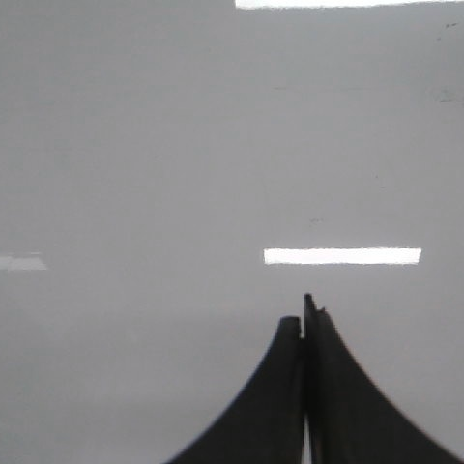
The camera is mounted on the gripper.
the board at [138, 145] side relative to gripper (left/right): left
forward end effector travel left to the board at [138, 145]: 9.7 in
